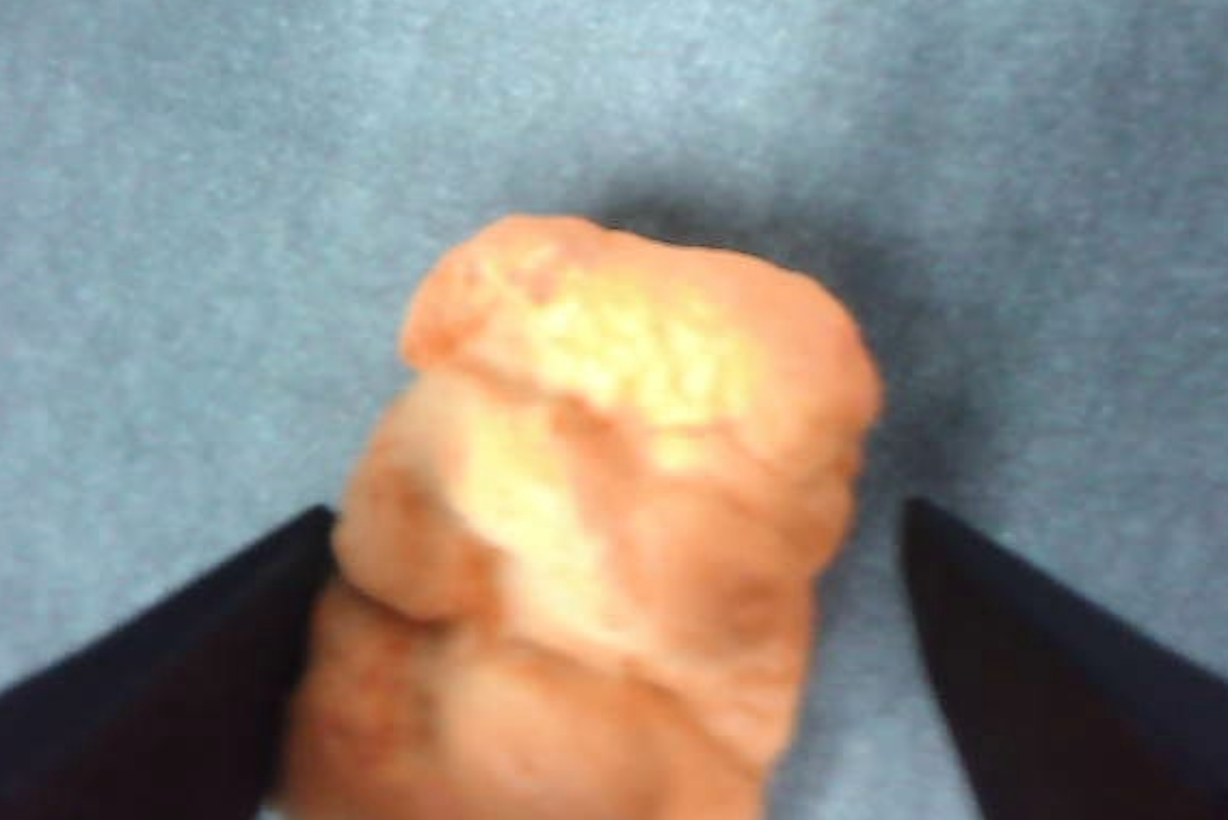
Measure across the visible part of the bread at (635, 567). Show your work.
Actual size ≈ 5.2 cm
Edges: (347, 491), (811, 614)
Apparent size = √((811 − 347)² + (614 − 491)²) = 480 px
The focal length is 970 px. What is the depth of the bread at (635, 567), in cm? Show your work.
Distance from the camera = focal length × actual size ÷ apparent size = 970 × 5.2 ÷ 480 = 10.5 cm
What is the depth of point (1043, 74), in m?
0.138
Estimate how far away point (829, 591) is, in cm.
13.4
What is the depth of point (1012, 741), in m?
0.094
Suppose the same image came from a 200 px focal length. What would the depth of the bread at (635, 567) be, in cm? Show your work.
Distance from the camera = focal length × actual size ÷ apparent size = 200 × 5.2 ÷ 480 = 2.2 cm
